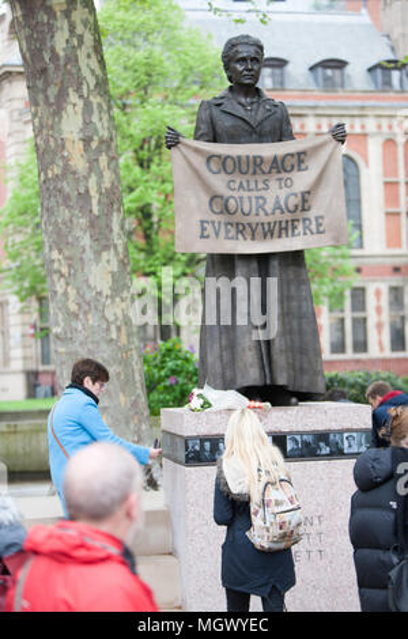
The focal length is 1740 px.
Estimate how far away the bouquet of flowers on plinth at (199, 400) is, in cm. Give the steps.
Edges: (187, 405), (211, 405)
Actual size ≈ 15.9 cm
Size in pixels = 211 - 187 = 24 px
Distance from the camera = focal length · actual size / size in pixels = 1740 · 15.9 / 24 = 1152.8 cm
